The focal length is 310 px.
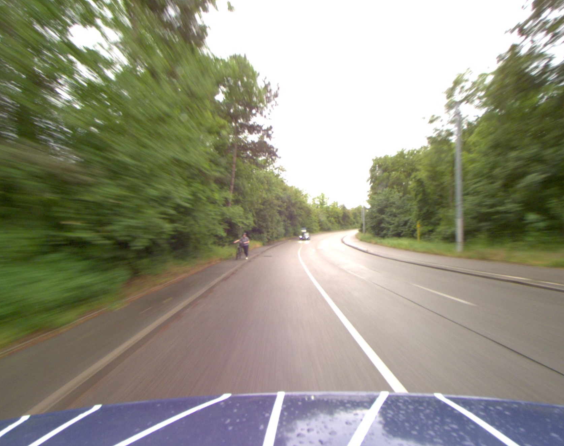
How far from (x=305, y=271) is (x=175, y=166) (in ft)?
27.4

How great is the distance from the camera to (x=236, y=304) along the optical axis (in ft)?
24.6

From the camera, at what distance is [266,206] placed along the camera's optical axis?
1468 inches

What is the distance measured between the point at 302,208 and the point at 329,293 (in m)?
55.7

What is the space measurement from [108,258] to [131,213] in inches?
64.3

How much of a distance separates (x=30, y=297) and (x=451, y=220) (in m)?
25.8

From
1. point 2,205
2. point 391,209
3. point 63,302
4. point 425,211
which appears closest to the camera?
point 63,302

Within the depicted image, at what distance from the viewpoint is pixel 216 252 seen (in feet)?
56.0

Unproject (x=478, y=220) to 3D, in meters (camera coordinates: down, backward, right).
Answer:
(-0.09, -17.87, 11.46)

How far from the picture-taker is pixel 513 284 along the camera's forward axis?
914 centimetres

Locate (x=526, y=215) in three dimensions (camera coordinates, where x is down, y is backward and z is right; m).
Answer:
(-0.36, -16.12, 12.87)

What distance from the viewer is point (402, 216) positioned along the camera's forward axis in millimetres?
39509

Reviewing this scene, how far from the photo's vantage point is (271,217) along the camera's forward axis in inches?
1513

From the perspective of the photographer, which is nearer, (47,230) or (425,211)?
(47,230)

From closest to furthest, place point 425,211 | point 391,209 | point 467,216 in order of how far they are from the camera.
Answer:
point 467,216 < point 425,211 < point 391,209

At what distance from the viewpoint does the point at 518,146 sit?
18685mm

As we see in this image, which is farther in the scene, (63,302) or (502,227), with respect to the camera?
(502,227)

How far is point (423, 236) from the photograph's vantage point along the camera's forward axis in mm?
32571

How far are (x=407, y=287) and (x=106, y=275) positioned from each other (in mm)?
8547

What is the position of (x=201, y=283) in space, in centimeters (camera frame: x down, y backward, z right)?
(199, -999, -266)

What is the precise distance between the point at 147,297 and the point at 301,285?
4615 millimetres

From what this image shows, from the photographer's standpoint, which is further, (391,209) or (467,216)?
(391,209)

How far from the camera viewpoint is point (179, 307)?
6.74 meters
